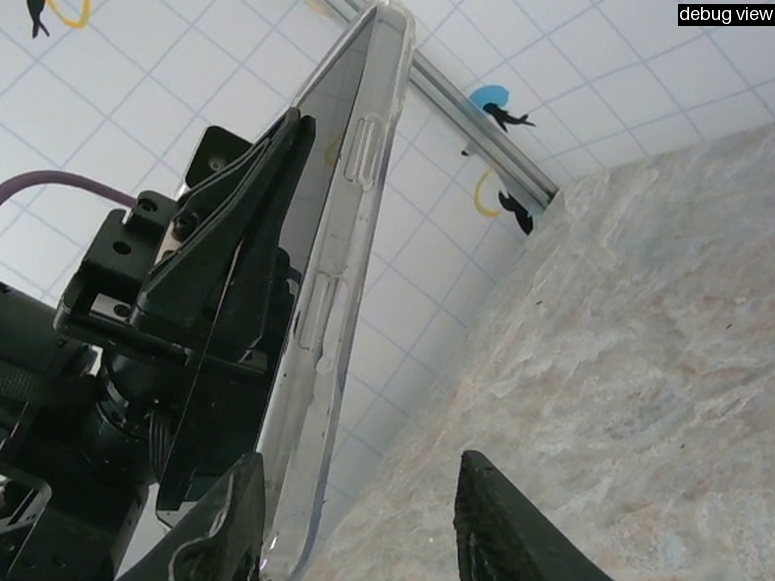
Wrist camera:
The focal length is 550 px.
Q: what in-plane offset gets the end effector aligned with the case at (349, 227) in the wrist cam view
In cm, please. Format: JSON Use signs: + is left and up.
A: {"left_cm": 0.3, "up_cm": 2.4}
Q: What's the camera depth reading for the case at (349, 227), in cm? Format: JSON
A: {"value_cm": 14.1}
